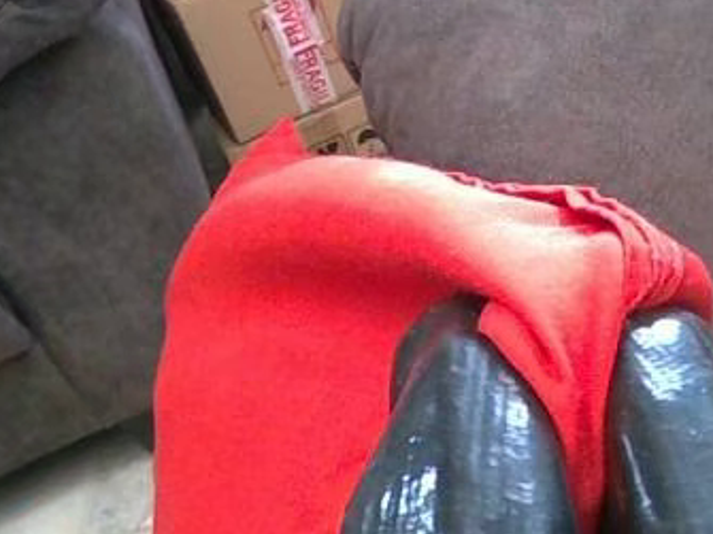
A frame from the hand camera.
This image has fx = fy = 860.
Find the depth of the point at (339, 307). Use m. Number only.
0.112
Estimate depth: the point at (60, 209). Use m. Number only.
0.802
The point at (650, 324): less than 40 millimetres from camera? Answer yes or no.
no
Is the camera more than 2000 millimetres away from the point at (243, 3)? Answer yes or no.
no
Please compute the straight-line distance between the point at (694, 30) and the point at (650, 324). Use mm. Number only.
204
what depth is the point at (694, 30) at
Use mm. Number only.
244
